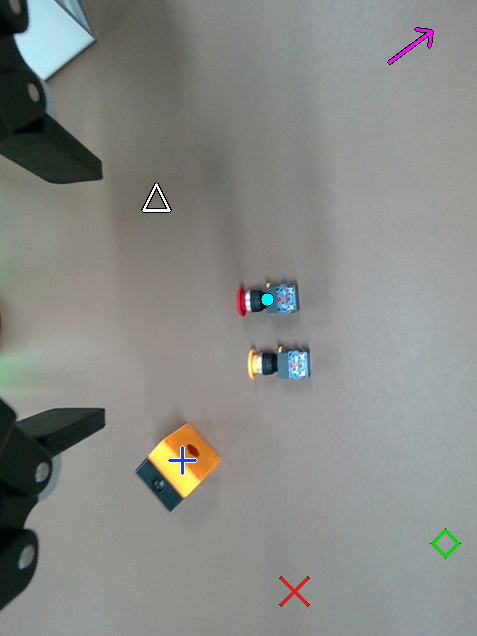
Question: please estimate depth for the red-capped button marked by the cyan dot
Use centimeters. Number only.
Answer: 48.2

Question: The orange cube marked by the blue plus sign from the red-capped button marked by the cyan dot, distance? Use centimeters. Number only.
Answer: 22.9

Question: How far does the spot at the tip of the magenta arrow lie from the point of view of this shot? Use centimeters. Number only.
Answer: 43.1

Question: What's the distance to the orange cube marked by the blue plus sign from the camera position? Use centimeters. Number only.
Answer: 48.3

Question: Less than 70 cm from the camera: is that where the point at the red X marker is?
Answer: Yes.

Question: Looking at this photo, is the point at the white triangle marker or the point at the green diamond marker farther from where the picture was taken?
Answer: point at the white triangle marker

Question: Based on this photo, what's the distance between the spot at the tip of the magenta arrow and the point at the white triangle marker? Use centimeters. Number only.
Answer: 38.8

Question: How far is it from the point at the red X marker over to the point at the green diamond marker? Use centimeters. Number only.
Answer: 20.9

